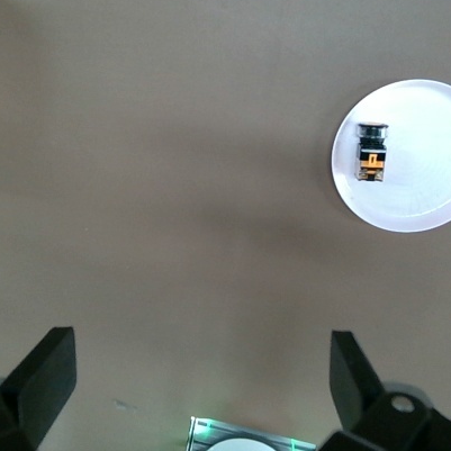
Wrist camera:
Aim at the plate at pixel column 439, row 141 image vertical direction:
up
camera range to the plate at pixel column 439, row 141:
518 mm
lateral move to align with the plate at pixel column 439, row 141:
right 258 mm
